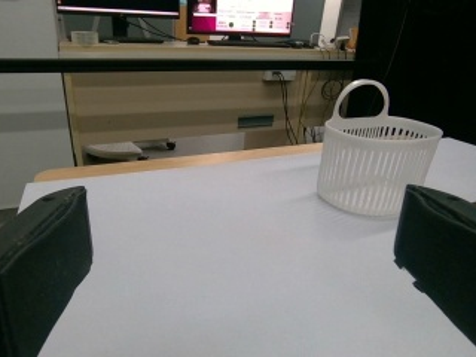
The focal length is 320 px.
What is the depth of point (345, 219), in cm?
36.7
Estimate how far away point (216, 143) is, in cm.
240.8
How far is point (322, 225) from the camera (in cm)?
35.5
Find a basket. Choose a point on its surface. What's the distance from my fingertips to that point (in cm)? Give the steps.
Where the fingertips would meet: at (234, 199), depth ≈ 11.4 cm
Basket: at (378, 148), depth ≈ 33.0 cm
Ahead = object depth − fingertip depth = 33.0 − 11.4 = 21.6 cm
Right of the fingertips ≈ 16.6 cm
Down from the fingertips ≈ -3.9 cm
Straight-line distance = √(ahead² + right² + down²) = √(21.6² + 16.6² + (-3.9)²) = 27.5 cm
